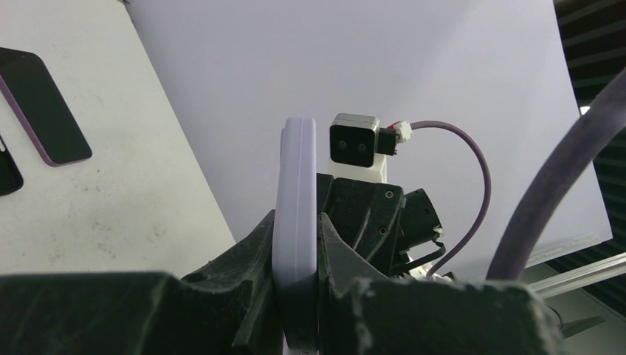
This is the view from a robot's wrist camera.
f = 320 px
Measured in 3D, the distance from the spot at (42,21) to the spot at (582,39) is 2.691 meters.
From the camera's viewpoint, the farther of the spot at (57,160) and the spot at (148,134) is the spot at (148,134).
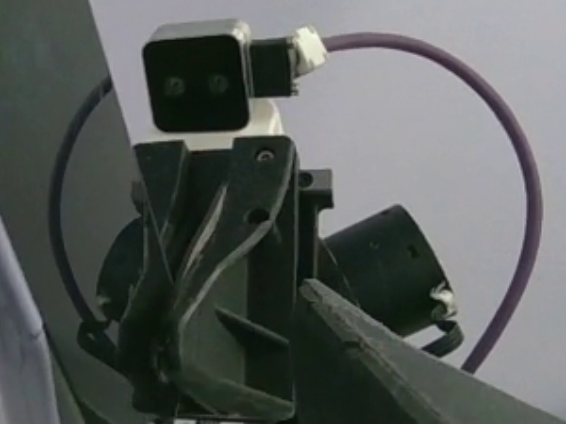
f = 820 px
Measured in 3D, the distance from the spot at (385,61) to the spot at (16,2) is 0.721 meters.
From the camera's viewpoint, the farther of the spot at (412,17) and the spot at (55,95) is the spot at (412,17).
